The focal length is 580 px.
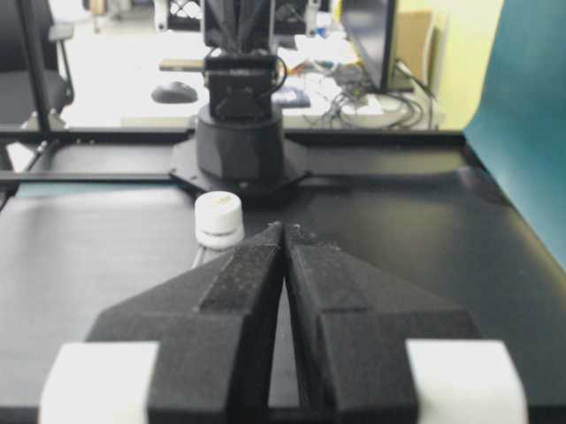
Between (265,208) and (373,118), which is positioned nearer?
(265,208)

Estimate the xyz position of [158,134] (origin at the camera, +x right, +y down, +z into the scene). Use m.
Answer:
(-0.204, -0.145, 0.971)

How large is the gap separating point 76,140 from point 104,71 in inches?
99.73

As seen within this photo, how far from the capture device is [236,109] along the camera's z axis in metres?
0.719

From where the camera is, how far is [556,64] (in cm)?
70.4

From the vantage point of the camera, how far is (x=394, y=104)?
47.98 inches

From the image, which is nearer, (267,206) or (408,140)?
(267,206)

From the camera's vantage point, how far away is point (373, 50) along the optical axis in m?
1.167

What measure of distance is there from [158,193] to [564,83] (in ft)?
1.790

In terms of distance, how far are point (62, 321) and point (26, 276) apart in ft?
0.323

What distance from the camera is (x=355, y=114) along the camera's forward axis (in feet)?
3.788

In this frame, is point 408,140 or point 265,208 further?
point 408,140

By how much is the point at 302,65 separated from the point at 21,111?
104.5cm

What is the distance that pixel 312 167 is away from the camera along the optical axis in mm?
907

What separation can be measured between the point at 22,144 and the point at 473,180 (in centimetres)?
73.3

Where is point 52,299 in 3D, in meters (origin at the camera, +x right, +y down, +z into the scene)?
(-0.241, 0.085, 0.610)

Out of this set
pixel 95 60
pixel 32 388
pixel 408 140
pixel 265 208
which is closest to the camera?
pixel 32 388

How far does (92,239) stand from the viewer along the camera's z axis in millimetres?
712

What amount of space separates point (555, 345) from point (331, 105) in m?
0.734

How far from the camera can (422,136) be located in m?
0.994

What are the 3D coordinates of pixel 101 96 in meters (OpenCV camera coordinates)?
(-0.903, -0.627, 2.912)

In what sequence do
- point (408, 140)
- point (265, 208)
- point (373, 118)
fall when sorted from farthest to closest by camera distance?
point (373, 118)
point (408, 140)
point (265, 208)

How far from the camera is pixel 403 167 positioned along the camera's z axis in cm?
91.7
